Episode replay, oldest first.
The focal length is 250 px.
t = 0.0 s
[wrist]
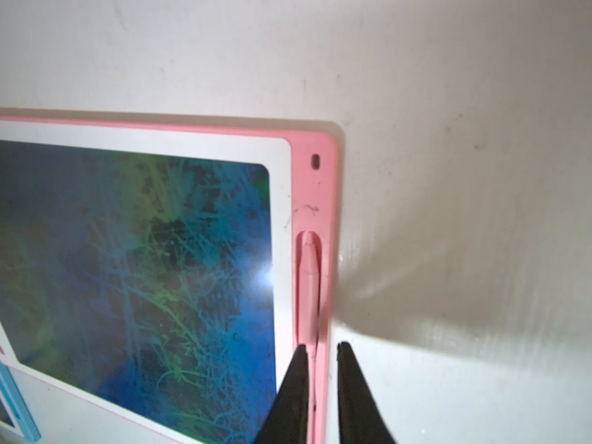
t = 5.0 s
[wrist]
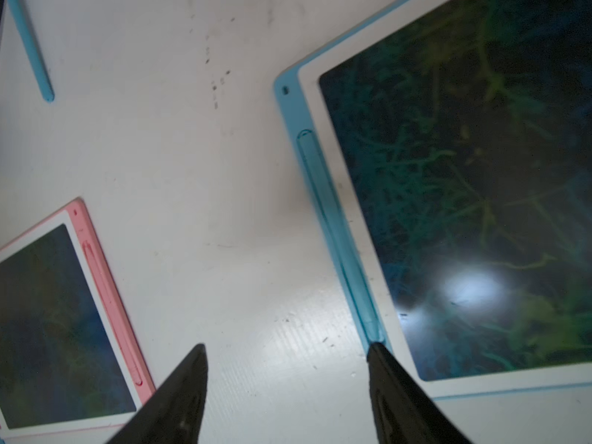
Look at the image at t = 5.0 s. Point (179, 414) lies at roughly 73 mm from the camera.
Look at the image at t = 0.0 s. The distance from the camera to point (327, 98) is 78 mm.
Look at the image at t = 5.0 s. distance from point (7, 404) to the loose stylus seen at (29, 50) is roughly 350 mm
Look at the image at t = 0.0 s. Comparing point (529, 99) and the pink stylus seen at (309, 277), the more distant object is the pink stylus seen at (309, 277).
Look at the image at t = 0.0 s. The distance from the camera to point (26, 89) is 122 mm.
